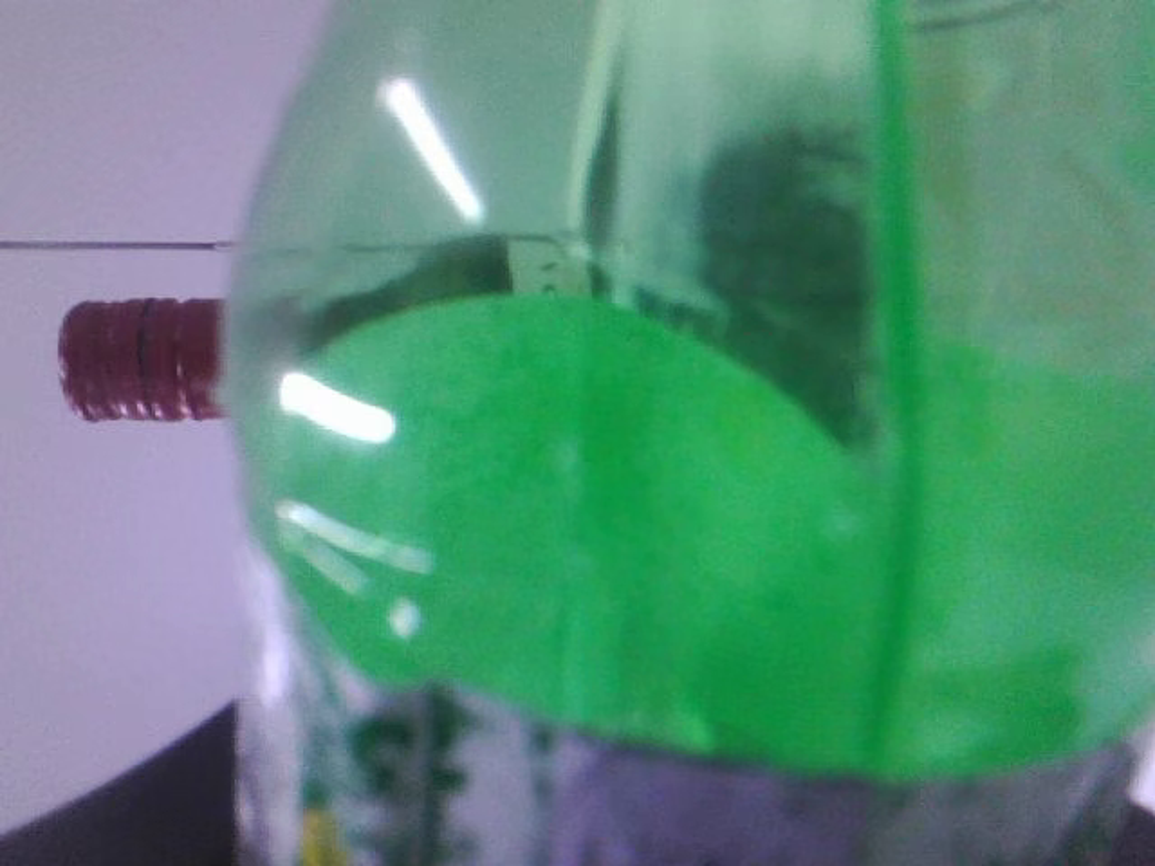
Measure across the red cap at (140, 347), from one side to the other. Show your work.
Actual size: about 2.8 cm
Opposite edges: (140, 300), (140, 419)
Size in the image = 419 - 300 = 119 px
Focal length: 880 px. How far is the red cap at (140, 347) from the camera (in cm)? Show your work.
Depth = focal length * actual size / size in the image = 880 * 2.8 / 119 = 20.7 cm
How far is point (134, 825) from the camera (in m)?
0.065
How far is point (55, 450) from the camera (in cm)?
42.2
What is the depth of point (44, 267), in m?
0.404
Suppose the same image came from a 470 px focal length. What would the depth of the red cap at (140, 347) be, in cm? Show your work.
Depth = focal length * actual size / size in the image = 470 * 2.8 / 119 = 11.1 cm
